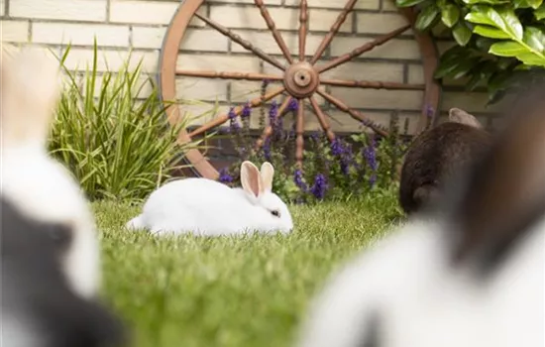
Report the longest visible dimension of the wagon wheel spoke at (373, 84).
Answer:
approximately 0.31 m
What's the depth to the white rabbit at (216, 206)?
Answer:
approximately 2.08 m
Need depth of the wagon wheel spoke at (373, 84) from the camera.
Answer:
approximately 3.43 m
